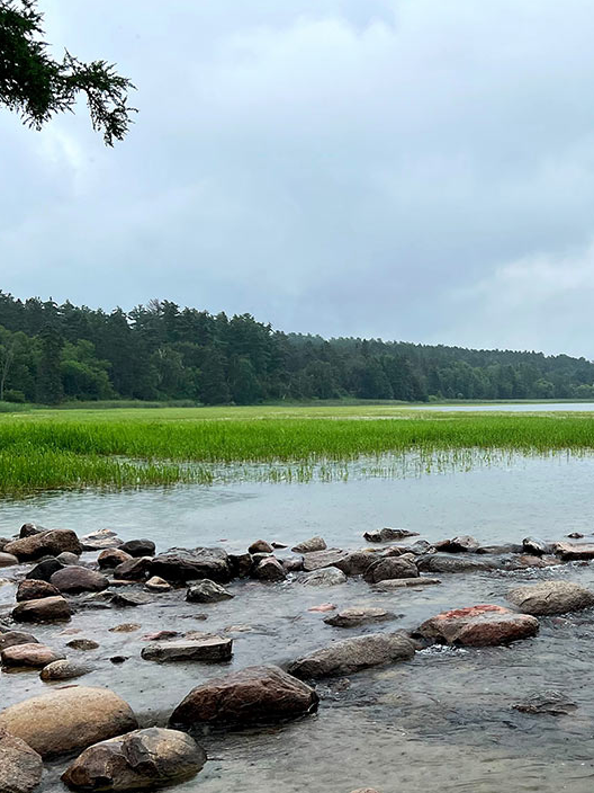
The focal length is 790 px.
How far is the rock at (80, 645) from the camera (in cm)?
775.0
